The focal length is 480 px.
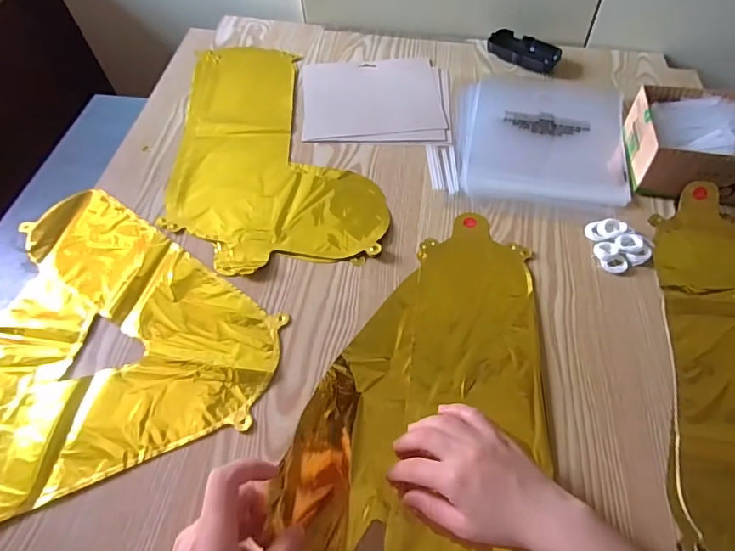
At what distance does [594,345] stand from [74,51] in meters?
1.24

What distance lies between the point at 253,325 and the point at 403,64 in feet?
1.59

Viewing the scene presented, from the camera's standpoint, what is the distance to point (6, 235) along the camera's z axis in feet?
2.00

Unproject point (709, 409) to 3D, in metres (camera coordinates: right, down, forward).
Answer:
(0.316, 0.124, 0.423)

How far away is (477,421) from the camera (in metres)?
0.40

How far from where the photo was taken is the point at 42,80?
109.5cm

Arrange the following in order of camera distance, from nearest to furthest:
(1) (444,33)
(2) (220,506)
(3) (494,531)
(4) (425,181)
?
1. (2) (220,506)
2. (3) (494,531)
3. (4) (425,181)
4. (1) (444,33)

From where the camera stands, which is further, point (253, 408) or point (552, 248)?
point (552, 248)

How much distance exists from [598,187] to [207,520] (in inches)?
21.67

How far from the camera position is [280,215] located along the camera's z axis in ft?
1.91

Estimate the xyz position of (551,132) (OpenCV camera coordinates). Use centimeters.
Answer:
(25.3, -19.5, 64.0)

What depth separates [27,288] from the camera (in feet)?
1.80

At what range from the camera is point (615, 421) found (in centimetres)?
42.7

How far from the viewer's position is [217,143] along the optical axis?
2.155 ft

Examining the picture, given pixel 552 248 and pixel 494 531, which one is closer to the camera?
pixel 494 531

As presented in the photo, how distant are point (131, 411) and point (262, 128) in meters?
0.40

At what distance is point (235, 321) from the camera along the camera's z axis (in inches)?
19.79

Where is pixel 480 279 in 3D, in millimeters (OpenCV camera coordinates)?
(124, 4, 515)

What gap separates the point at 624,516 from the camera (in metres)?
0.38

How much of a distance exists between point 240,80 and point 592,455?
672 millimetres

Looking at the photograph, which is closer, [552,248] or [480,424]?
[480,424]

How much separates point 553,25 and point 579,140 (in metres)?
0.24

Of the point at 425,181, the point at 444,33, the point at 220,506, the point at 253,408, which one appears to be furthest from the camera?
the point at 444,33
